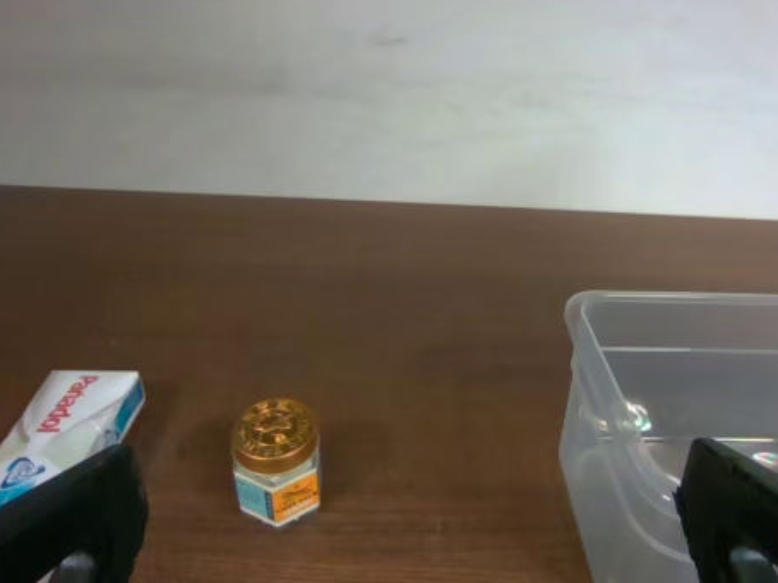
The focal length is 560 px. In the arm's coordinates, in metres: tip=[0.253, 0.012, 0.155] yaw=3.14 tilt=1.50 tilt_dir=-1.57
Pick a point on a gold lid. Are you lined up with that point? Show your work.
Gold lid: at (276, 426)
Where the gripper would land, going straight down: below the picture
Error right in the picture ≈ -0.062 m
Error up in the picture ≈ 0.126 m
Picture right, in the arm's axes = (cos(yaw), sin(yaw)) = (cos(3.14), sin(3.14)) = (-1.000, 0.002)
Picture up, in the arm's axes = (-sin(yaw), cos(yaw)) = (-0.002, -1.000)
Move = error right · picture right + error up · picture up = -0.062 · (-1.000, 0.002) + 0.126 · (-0.002, -1.000) = (0.062, -0.126) m
Target = tip + move = (0.253, 0.012) + (0.062, -0.126) = (0.315, -0.114) m
Distance to move = √(0.062² + (-0.126)²) = 0.140 m
Lined up (within 0.02 m)? 0.140 ≥ 0.02, so no
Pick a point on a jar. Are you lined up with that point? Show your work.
Jar: at (276, 460)
Where the gripper would land, going straight down: below the picture
Error right in the picture ≈ -0.059 m
Error up in the picture ≈ 0.110 m
Picture right, in the arm's axes = (cos(yaw), sin(yaw)) = (cos(3.14), sin(3.14)) = (-1.000, 0.002)
Picture up, in the arm's axes = (-sin(yaw), cos(yaw)) = (-0.002, -1.000)
Move = error right · picture right + error up · picture up = -0.059 · (-1.000, 0.002) + 0.110 · (-0.002, -1.000) = (0.059, -0.110) m
Target = tip + move = (0.253, 0.012) + (0.059, -0.110) = (0.312, -0.098) m
Distance to move = √(0.059² + (-0.110)²) = 0.125 m
Lined up (within 0.02 m)? 0.125 ≥ 0.02, so no
